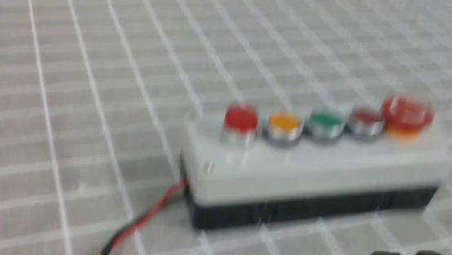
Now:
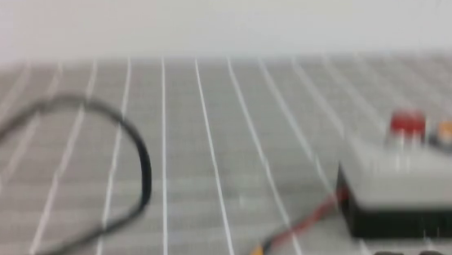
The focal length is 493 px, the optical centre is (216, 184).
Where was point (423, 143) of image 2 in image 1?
[255, 136]
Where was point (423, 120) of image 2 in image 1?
[256, 112]
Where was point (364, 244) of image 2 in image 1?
[205, 236]
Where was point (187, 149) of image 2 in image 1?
[19, 123]
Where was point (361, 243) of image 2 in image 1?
[203, 234]
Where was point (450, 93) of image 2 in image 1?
[296, 41]
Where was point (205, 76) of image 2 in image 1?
[39, 15]
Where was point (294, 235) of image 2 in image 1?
[136, 231]
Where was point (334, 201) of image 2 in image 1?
[178, 184]
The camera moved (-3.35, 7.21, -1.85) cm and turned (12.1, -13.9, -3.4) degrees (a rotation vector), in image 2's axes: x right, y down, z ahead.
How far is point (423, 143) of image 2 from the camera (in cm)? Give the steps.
In image 1: (255, 136)
Lens distortion: small
Corrected for the turn = (255, 136) rotated by (-12.1, 13.9, 3.4) degrees = (381, 247)
Parallax in y = 247 - 143 = 104 px
Pixels from centre = 247 - 184 = 63 px
Depth = (focal length · move down - pixels from centre · move ahead) / parallax = (493 · 7.21 - 63 · (-1.85)) / 104 = (3554.53 - (-116.55)) / 104 = 3671.08 / 104 = 35.3 cm
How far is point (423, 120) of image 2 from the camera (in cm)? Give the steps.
In image 1: (256, 112)
Lens distortion: small
Corrected for the turn = (256, 112) rotated by (-12.1, 13.9, 3.4) degrees = (382, 222)
Parallax in y = 222 - 120 = 102 px
Pixels from centre = 222 - 184 = 38 px
Depth = (focal length · move down - pixels from centre · move ahead) / parallax = (493 · 7.21 - 38 · (-1.85)) / 102 = (3554.53 - (-70.3)) / 102 = 3624.83 / 102 = 35.5 cm
